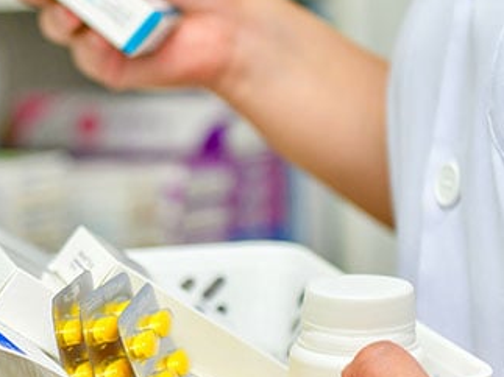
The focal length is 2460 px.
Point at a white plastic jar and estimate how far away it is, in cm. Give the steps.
Location: (350, 324)
Edges: (289, 362), (411, 287)
Size in pixels = sqrt((411 - 289)^2 + (362 - 287)^2) = 143 px
Actual size ≈ 5.7 cm
Depth = focal length * actual size / size in pixels = 2460 * 5.7 / 143 = 98.1 cm
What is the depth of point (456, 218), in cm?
109.3
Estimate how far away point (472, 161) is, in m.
1.080
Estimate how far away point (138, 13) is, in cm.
118.5
